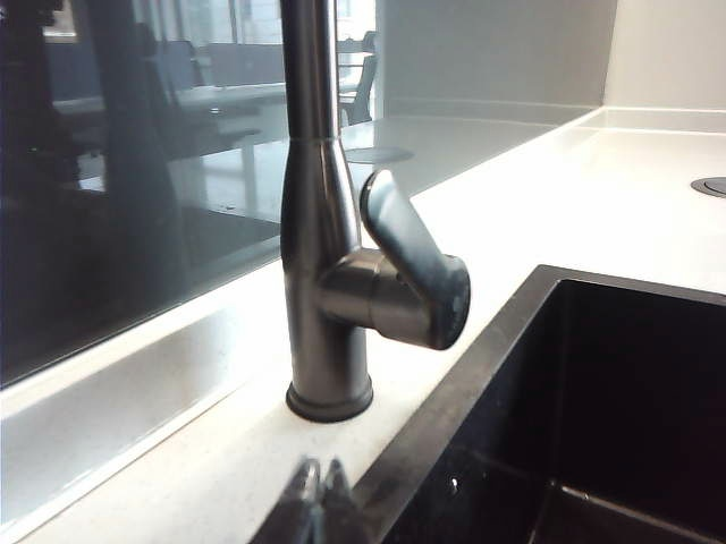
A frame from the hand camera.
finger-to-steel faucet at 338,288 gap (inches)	6
